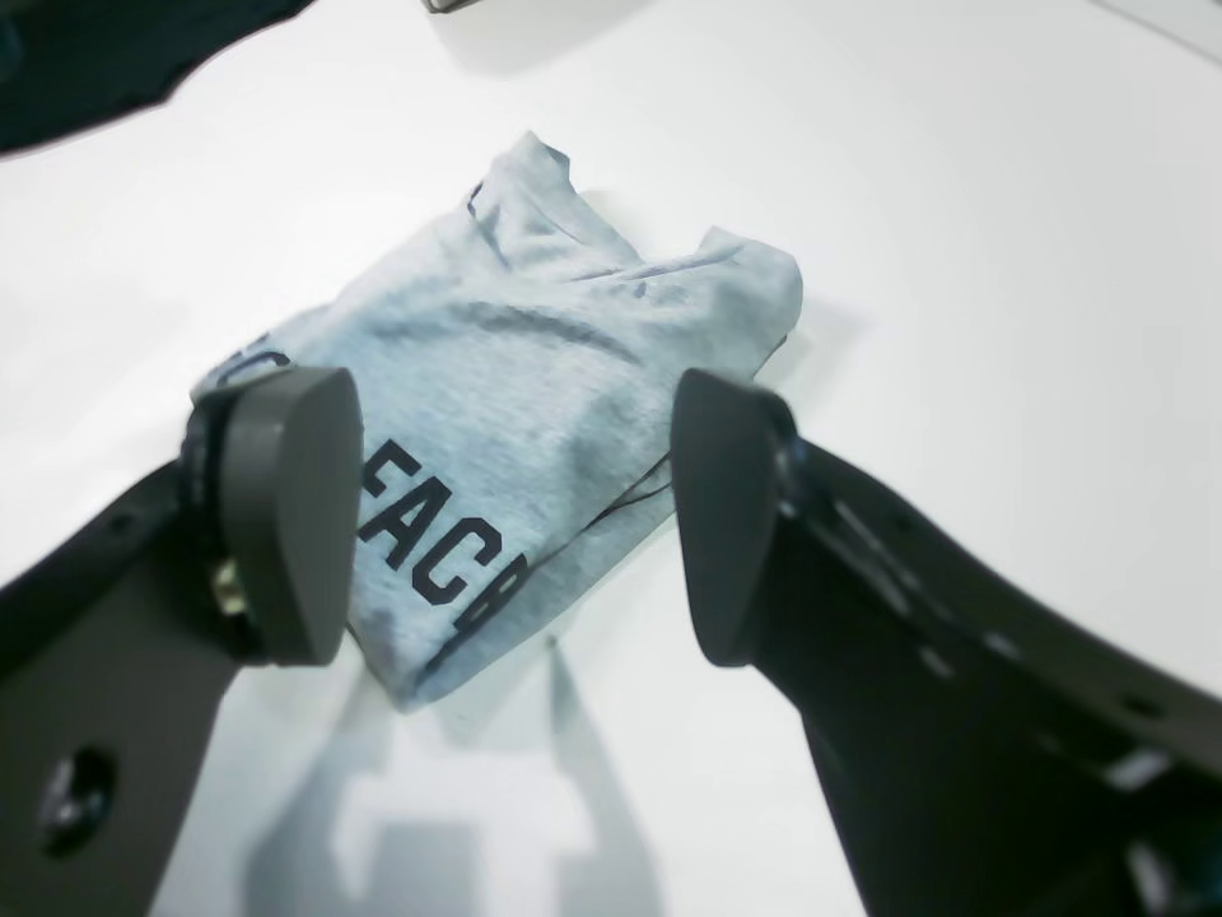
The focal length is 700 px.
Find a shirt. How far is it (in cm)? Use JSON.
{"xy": [531, 362], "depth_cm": 25.5}
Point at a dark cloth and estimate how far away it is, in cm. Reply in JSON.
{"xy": [54, 65], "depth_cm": 49.6}
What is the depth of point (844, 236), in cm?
32.6
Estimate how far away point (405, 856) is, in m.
0.231
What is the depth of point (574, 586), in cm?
26.1
